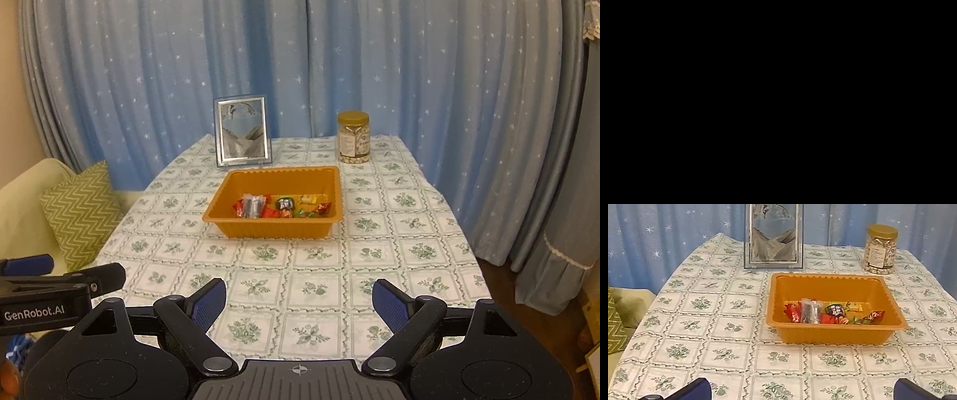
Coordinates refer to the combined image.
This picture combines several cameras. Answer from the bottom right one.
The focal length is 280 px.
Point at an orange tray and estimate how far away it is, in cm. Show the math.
Position in the image: (836, 334)
Edge pixels: (766, 307), (901, 310)
Span in the image = √((901 − 766)² + (310 − 307)²) = 135 px
True span ≈ 27.9 cm
Distance from the camera = focal length × true span / span in the image = 280 × 27.9 / 135 = 57.9 cm
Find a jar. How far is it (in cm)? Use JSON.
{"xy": [880, 249], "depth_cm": 80.9}
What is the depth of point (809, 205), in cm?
96.7
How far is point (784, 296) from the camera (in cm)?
68.4
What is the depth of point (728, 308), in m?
0.643
